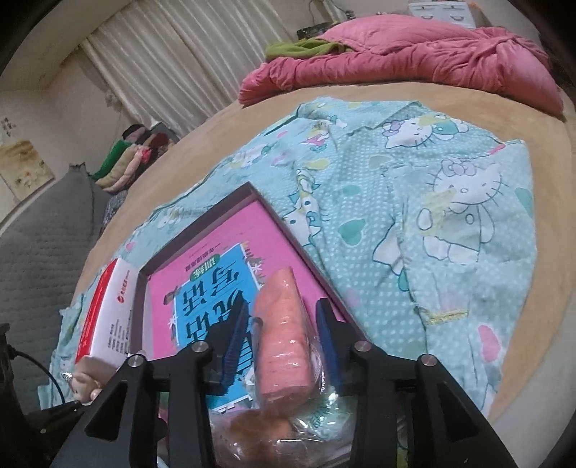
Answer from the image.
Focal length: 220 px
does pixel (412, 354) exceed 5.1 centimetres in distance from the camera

Yep.

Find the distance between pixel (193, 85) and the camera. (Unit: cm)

Its depth is about 196.4 centimetres.

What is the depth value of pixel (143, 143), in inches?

Depth: 68.9 inches.

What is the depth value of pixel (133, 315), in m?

The depth is 0.236 metres.

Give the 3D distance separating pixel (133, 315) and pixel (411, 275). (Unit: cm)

approx 31.5 centimetres

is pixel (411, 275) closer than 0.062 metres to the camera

Nope.

